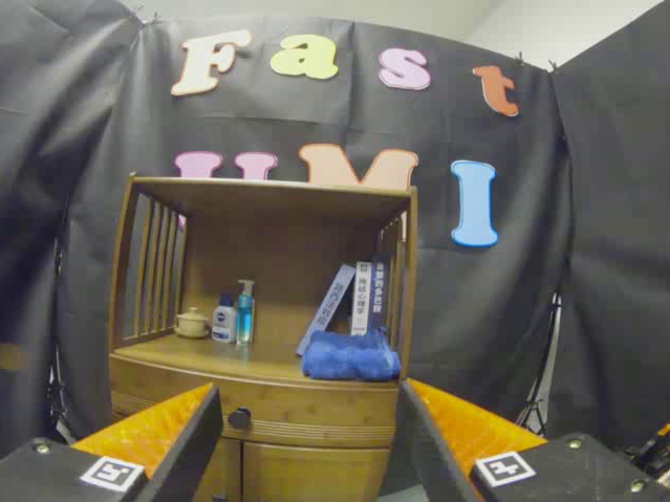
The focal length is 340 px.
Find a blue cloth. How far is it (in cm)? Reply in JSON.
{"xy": [344, 356], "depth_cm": 56.9}
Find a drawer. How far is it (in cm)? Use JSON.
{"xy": [330, 417], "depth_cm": 53.4}
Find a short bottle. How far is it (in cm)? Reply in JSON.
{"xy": [223, 318], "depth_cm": 83.8}
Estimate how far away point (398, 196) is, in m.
0.602
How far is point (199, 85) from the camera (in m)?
0.991
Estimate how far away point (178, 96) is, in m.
0.991
